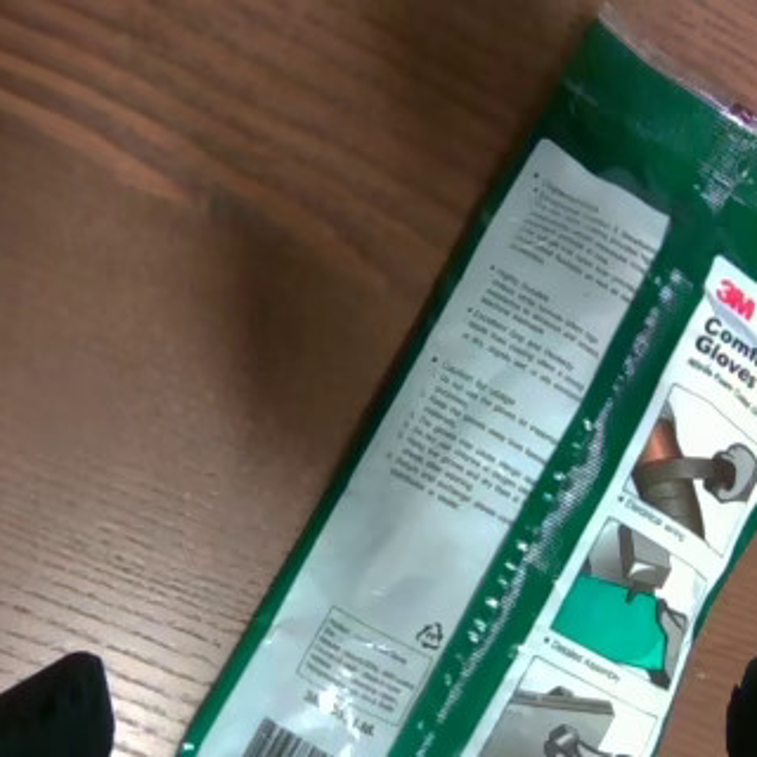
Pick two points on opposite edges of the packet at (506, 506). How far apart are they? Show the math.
Real span ~ 12.4 cm
Endpoints: (365, 428), (704, 616)
Span in the image = sqrt((704 - 365)**2 + (616 - 428)**2) = 388 px
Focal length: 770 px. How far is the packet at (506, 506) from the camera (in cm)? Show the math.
Depth = focal length * real span / span in the image = 770 * 12.4 / 388 = 24.6 cm
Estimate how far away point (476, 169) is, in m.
0.247
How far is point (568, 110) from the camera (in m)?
0.246
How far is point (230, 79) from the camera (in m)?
0.232
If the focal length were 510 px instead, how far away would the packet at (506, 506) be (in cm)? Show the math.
Depth = focal length * real span / span in the image = 510 * 12.4 / 388 = 16.3 cm
